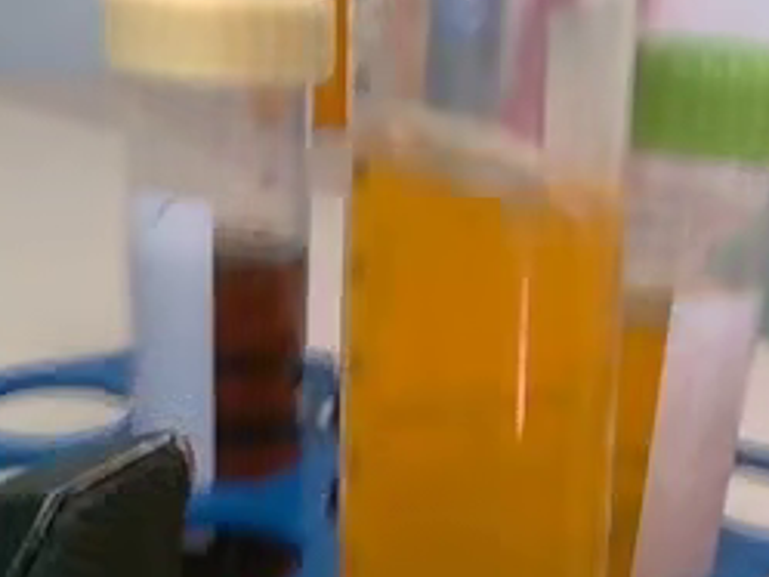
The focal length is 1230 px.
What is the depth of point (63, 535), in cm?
7.5
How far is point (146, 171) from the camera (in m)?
0.176
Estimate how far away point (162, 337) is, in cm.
18.5
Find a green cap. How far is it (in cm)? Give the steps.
Pixel: (718, 97)
Opposite edges: (725, 158), (735, 41)
Apparent size = √((735 - 725)² + (158 - 41)²) = 117 px
Real size ≈ 1.5 cm
Depth = focal length × real size / apparent size = 1230 × 1.5 / 117 = 15.8 cm
